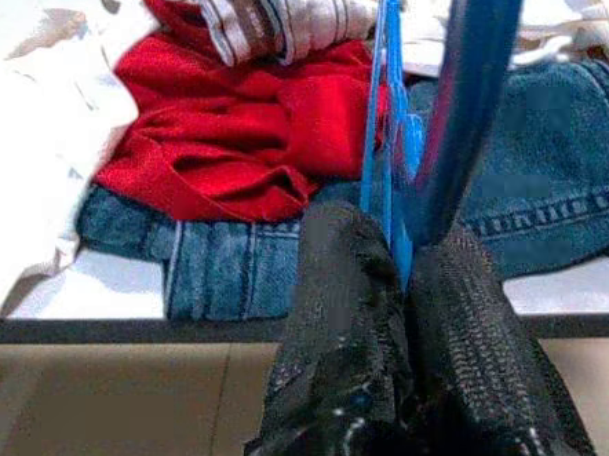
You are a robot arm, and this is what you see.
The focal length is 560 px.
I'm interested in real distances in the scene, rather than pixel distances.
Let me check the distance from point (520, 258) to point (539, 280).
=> About 15 millimetres
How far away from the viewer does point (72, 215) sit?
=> About 273 millimetres
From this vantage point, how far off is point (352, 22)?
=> About 276 millimetres
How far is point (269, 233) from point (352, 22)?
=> About 117 millimetres
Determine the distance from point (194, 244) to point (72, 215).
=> About 68 millimetres
